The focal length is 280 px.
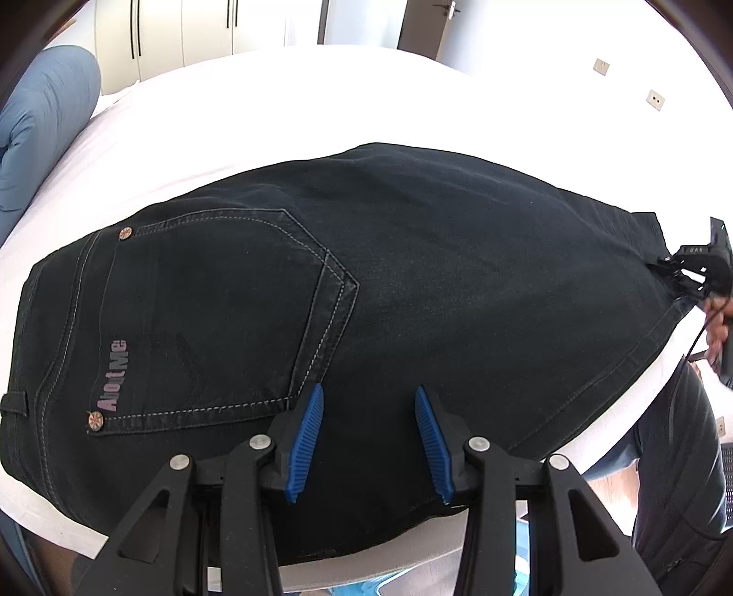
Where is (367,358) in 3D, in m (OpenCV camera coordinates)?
(0.001, 0.020, 0.128)

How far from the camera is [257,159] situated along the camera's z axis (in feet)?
0.81

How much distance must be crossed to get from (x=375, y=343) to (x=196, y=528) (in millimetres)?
106

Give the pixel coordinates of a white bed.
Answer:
(298, 100)

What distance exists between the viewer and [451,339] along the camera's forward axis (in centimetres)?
13.5

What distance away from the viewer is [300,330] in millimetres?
131

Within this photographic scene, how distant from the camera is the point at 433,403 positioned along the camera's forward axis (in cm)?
10.2

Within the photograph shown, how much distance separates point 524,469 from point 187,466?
0.319 ft

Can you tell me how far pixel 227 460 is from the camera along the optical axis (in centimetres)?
6.4

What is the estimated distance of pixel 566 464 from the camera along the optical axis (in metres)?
0.06

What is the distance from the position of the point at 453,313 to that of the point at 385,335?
0.126 ft

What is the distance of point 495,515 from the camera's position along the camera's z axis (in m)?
0.05

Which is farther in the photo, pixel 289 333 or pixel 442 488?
pixel 289 333

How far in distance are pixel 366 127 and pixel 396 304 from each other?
0.931 feet

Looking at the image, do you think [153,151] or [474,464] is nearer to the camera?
[474,464]

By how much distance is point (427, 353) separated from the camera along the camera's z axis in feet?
0.43

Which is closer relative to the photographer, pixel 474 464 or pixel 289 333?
pixel 474 464

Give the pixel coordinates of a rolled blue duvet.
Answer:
[41, 118]

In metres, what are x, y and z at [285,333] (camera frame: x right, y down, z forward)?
(-0.037, 0.008, 0.129)
